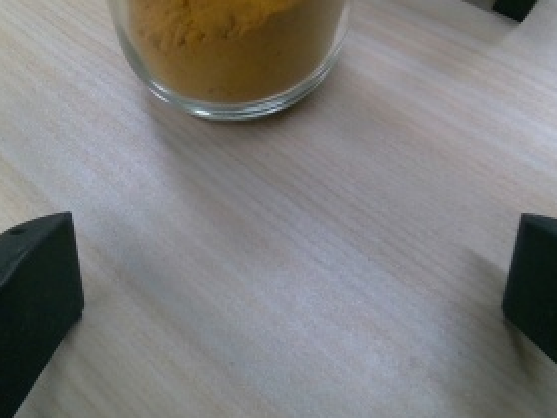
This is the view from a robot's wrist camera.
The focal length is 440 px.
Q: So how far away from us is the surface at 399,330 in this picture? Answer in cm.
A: 9.4 centimetres
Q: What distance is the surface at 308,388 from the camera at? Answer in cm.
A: 8.8 centimetres
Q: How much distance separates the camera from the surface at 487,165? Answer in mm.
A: 112 millimetres
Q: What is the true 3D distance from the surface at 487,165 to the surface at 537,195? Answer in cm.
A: 1.3 centimetres
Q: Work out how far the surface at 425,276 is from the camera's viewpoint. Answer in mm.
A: 100 millimetres
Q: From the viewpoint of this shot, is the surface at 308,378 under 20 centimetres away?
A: yes
